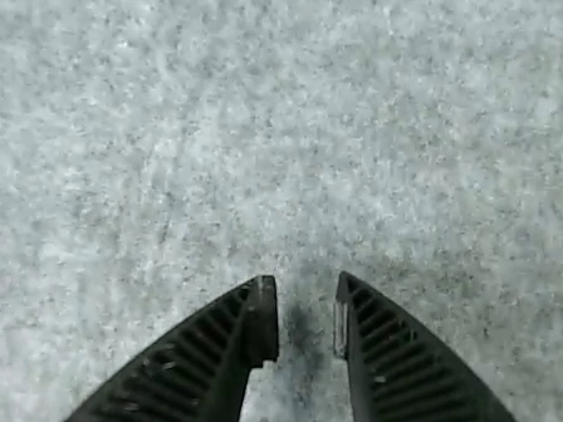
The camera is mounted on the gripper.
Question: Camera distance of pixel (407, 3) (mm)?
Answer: 150 millimeters.

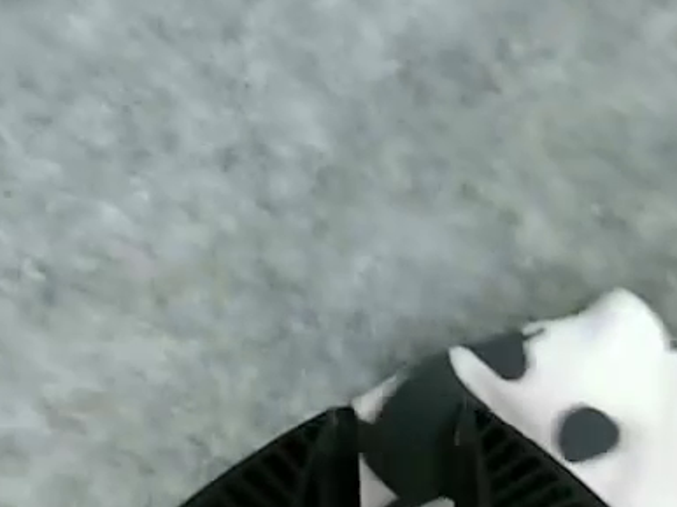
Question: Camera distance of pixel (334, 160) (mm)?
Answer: 139 millimeters.

